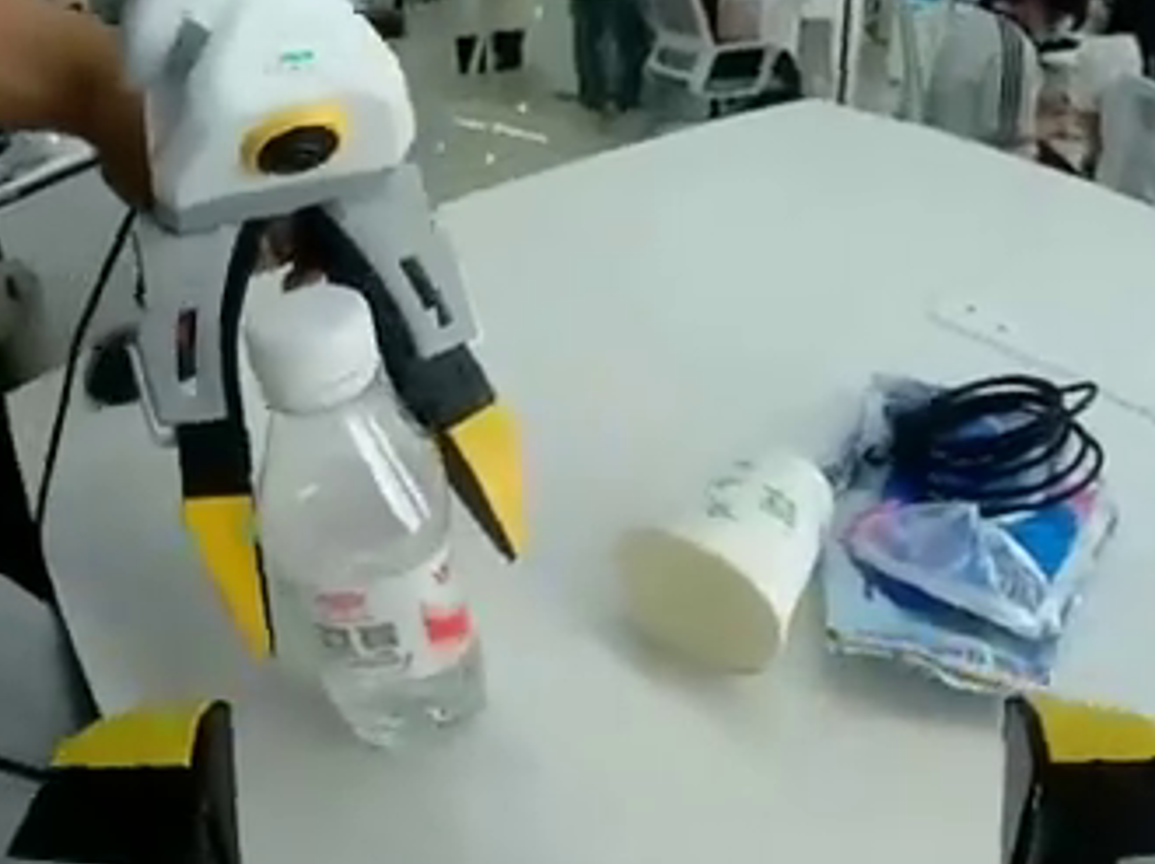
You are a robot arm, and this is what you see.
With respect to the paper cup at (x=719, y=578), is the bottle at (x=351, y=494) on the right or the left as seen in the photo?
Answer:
Left
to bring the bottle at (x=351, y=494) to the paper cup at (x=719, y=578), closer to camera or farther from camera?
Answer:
Farther
